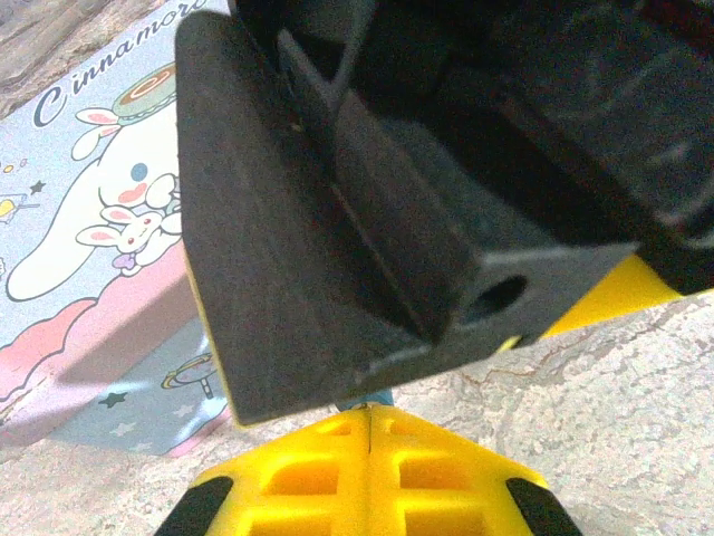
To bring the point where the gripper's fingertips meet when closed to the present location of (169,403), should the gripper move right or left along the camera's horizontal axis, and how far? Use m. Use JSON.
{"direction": "left", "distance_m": 0.059}

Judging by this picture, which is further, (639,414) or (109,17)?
(109,17)

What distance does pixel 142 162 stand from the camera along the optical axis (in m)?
0.131

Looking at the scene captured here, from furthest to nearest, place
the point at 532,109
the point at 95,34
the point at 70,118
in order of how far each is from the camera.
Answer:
the point at 95,34 → the point at 70,118 → the point at 532,109

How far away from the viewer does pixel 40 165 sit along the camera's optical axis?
0.145 metres

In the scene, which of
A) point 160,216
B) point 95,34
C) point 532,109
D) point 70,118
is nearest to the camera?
point 532,109

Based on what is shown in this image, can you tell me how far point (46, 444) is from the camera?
182 mm

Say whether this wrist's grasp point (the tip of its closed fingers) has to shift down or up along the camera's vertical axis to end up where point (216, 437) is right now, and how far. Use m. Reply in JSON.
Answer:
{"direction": "down", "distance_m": 0.028}

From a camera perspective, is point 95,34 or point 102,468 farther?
point 95,34

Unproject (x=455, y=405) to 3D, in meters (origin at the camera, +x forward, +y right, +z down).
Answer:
(0.143, 0.033, 0.045)

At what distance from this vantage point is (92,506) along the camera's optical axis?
0.163 meters

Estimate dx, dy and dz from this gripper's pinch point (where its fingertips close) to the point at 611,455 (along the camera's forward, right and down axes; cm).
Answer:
(3.0, 7.1, 1.9)

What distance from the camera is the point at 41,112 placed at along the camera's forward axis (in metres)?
0.163

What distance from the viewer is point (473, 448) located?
0.235 ft

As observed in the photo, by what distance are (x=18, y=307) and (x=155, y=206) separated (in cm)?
4.4

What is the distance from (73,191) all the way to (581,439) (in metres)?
0.170

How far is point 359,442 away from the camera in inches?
2.92

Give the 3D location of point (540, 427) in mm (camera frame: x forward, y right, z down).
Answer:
(132, 57, 48)

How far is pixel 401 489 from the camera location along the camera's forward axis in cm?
6.1

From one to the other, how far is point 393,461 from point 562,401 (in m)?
0.088

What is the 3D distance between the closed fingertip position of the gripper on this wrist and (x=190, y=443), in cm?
9.6

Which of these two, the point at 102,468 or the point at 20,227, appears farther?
the point at 102,468

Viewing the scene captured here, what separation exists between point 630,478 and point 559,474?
0.018 metres

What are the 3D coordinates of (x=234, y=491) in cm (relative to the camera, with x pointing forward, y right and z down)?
(6.1, -1.7, 3.1)

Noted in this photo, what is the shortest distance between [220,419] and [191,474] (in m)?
0.022

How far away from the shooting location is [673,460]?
0.390 ft

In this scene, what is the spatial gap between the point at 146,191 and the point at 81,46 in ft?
1.075
